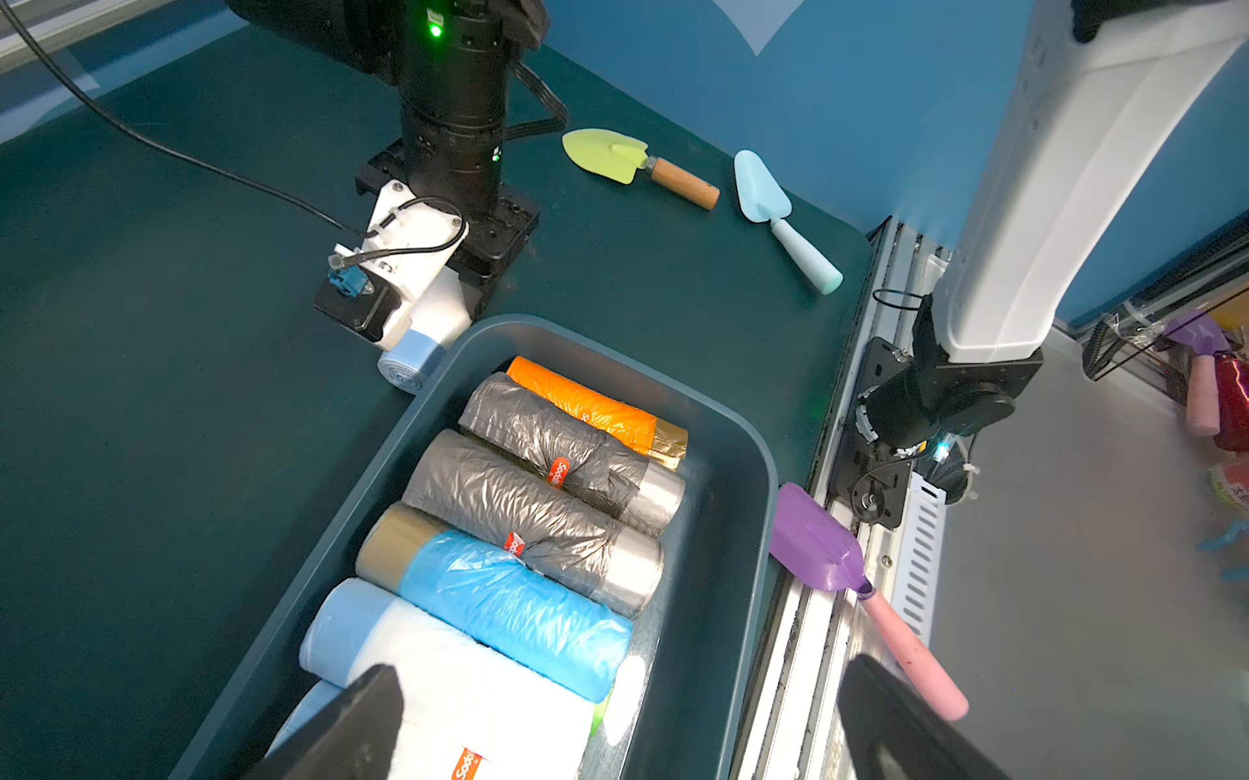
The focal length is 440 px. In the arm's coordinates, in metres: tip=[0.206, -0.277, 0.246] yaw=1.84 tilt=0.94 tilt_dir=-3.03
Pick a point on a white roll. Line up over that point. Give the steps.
White roll: at (473, 682)
Spot straight below the gripper: (554, 658)
Error right in the image ≈ -0.040 m
Error up in the image ≈ -0.010 m
Image right, in the arm's axes = (cos(yaw), sin(yaw)) = (cos(1.84), sin(1.84)) = (-0.266, 0.964)
Image up, in the arm's axes = (-sin(yaw), cos(yaw)) = (-0.964, -0.266)
Move = error right × image right + error up × image up = -0.040 × (-0.266, 0.964) + (-0.010) × (-0.964, -0.266) = (0.020, -0.036) m
Target = tip + move = (0.206, -0.277) + (0.020, -0.036) = (0.226, -0.313) m
Distance to move = √(0.020² + (-0.036)²) = 0.041 m
Lined up to begin with (within 0.02 m)? 0.041 ≥ 0.02, so no
